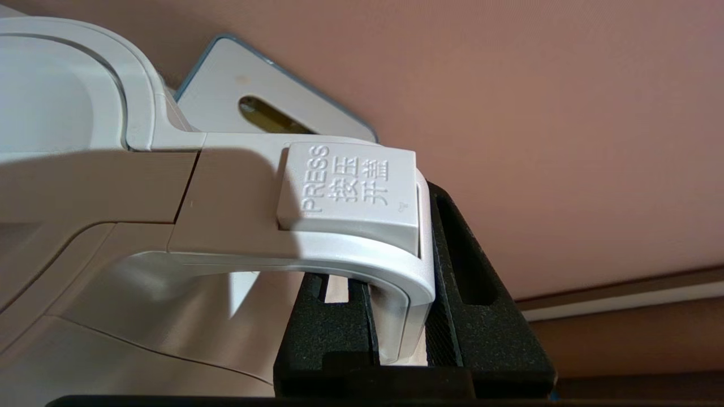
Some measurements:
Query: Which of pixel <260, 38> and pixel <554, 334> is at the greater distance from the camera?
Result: pixel <554, 334>
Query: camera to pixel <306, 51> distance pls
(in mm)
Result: 292 millimetres
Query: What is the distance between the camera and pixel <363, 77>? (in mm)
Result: 306 millimetres
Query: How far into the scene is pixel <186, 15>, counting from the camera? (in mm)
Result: 278 millimetres
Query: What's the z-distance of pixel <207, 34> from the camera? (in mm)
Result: 289 millimetres
